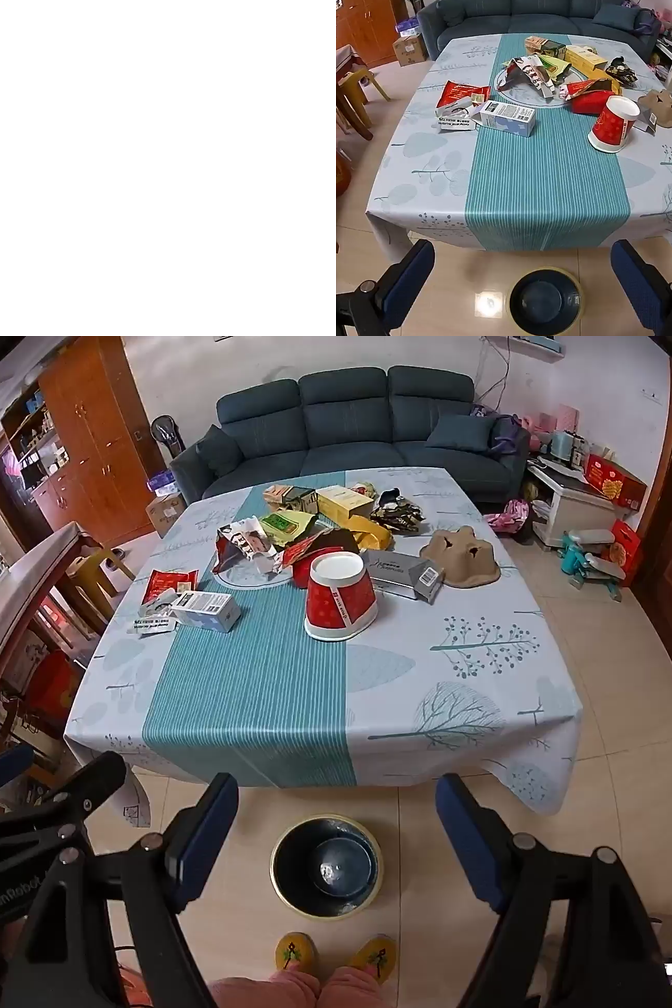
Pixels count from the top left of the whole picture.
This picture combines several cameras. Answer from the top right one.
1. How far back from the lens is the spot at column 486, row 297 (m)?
0.748 m
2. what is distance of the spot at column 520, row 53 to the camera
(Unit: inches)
20.9 in
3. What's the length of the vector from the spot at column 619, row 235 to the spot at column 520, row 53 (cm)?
51.0 cm
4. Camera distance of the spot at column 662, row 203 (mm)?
250 mm
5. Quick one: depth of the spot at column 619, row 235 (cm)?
31.4 cm
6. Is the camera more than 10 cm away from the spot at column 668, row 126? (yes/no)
yes
